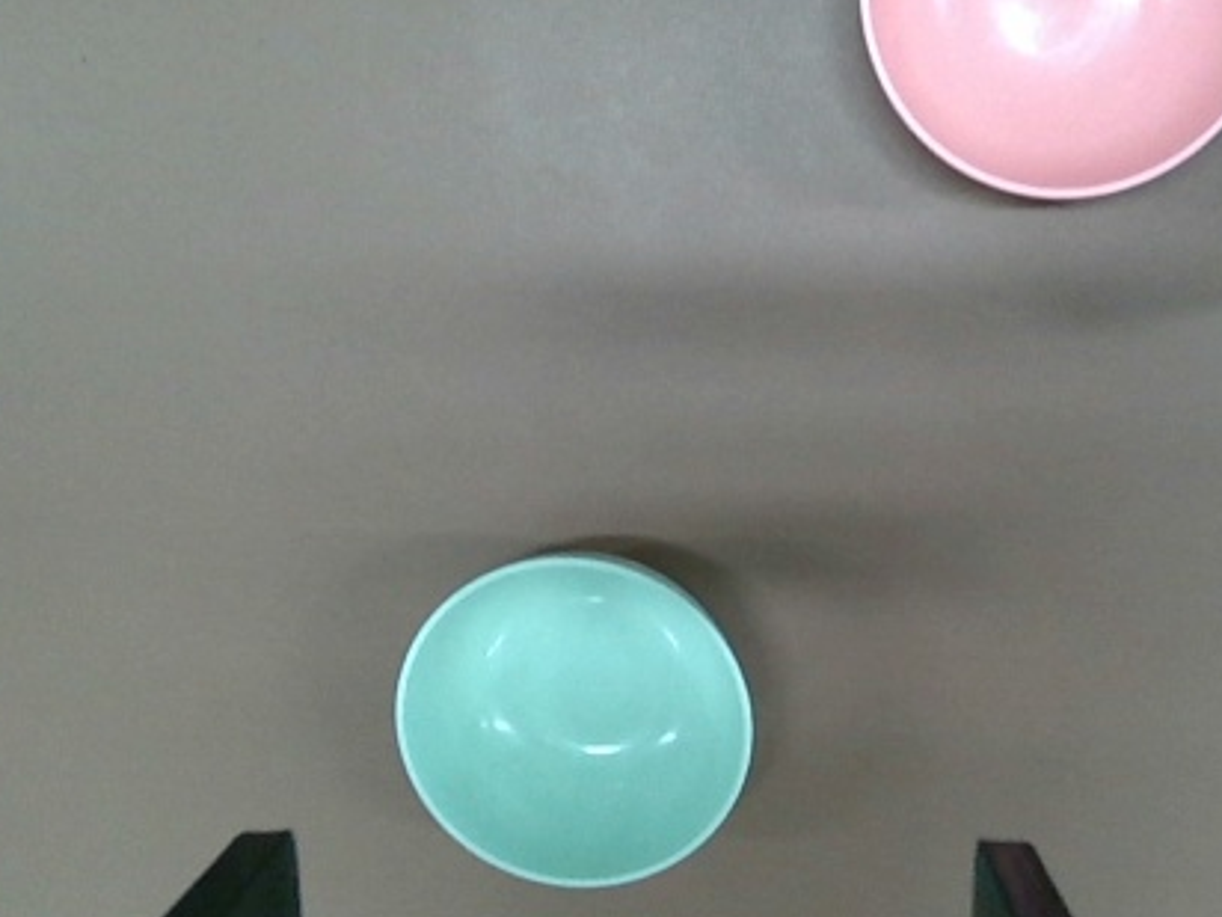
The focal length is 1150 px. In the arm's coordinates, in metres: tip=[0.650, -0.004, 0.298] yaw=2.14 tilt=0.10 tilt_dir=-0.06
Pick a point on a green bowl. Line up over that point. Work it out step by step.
Green bowl: pixel (573, 716)
Going straight down, the gripper lands at: (733, 447)
Gap right in the image ≈ -0.068 m
Gap up in the image ≈ -0.113 m
Image right, in the arm's axes = (cos(yaw), sin(yaw)) = (cos(2.14), sin(2.14)) = (-0.539, 0.842)
Image up, in the arm's axes = (-sin(yaw), cos(yaw)) = (-0.842, -0.539)
Move = gap right * image right + gap up * image up = -0.068 * (-0.539, 0.842) + (-0.113) * (-0.842, -0.539) = (0.132, 0.004) m
Target = tip + move = (0.650, -0.004) + (0.132, 0.004) = (0.782, 0.000) m
Distance to move = sqrt(0.132^2 + 0.004^2) = 0.132 m
Lined up already (within 0.02 m)? 0.132 >= 0.02, so no
